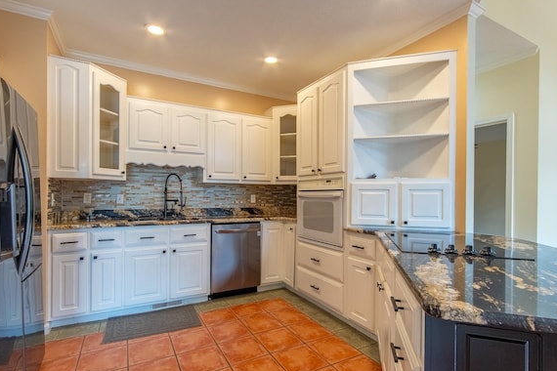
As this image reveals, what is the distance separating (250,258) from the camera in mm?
3085

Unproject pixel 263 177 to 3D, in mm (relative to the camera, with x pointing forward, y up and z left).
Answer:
(3585, 103, 202)

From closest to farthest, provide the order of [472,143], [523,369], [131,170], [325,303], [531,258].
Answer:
1. [523,369]
2. [531,258]
3. [472,143]
4. [325,303]
5. [131,170]

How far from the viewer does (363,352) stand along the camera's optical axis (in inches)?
79.1

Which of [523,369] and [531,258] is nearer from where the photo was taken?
[523,369]

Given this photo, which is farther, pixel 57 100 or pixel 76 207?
pixel 76 207

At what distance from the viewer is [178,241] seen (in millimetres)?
2725

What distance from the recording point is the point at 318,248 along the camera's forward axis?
107 inches

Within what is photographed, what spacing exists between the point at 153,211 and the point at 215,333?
1.58 m

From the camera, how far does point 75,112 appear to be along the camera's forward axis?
2.37 meters

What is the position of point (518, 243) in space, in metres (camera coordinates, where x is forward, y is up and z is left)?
(1.61, -0.33, -1.36)

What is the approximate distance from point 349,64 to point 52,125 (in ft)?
8.39

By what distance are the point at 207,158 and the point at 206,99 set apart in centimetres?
86

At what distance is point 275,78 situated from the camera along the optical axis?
355cm

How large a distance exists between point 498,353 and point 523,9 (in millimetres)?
3191

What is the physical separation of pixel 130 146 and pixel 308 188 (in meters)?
1.89

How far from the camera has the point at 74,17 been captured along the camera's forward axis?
7.35ft

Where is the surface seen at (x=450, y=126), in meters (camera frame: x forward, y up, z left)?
(2.20, 0.45, -1.33)

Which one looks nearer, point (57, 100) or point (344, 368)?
point (344, 368)

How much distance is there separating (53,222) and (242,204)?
2.04m

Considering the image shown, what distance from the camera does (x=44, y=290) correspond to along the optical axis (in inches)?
84.1

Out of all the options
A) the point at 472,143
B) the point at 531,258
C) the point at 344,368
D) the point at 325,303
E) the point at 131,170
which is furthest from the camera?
the point at 131,170

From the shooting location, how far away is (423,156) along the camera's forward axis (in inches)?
95.4
